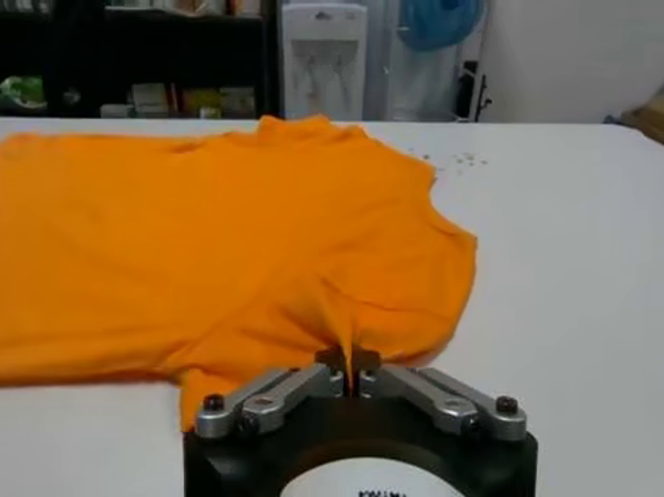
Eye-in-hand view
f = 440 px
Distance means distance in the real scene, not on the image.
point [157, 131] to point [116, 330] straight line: 42.5 cm
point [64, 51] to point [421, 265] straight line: 130.8 cm
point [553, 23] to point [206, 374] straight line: 220.0 cm
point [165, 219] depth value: 38.7 cm
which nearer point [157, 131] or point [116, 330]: Point [116, 330]
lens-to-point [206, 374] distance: 26.1 cm
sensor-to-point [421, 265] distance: 34.6 cm
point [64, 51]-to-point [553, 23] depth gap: 70.0 cm
